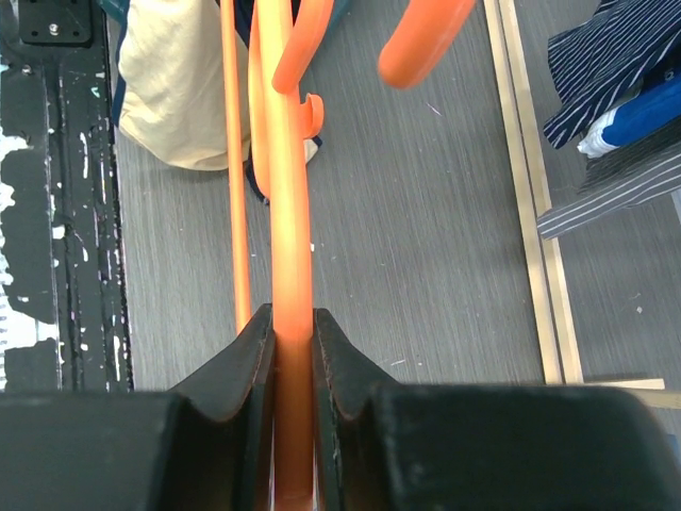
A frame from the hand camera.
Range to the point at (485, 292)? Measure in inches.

Its depth is about 21.4 inches.

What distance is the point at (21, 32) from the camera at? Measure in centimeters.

About 44.8 centimeters from the camera.

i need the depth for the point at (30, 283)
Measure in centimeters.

Estimated at 40.3 centimeters.

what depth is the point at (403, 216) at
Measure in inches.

It's about 21.1 inches away.

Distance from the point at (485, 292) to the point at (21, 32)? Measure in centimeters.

Close to 57.3 centimeters.

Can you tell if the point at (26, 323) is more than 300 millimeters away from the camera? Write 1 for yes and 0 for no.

1

